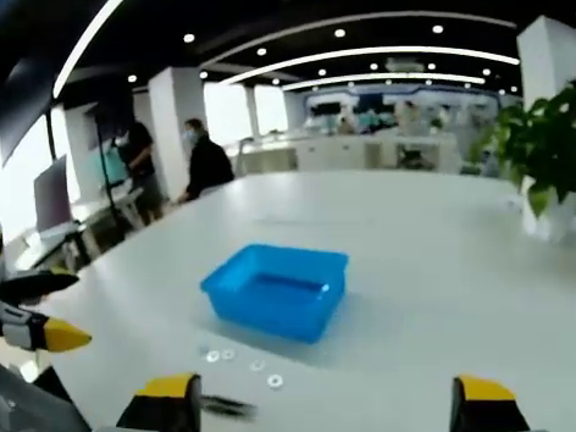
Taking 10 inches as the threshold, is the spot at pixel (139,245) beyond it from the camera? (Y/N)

Y.

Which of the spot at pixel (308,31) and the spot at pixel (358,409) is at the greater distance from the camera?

The spot at pixel (308,31) lies farther out.

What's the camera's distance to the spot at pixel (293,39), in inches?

The spot at pixel (293,39) sits about 143 inches away.

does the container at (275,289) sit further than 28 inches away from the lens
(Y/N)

N.

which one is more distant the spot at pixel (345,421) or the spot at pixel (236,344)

Looks like the spot at pixel (236,344).

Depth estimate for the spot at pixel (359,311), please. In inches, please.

I'd estimate 12 inches.

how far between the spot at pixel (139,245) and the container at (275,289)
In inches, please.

Around 20 inches, point to point.

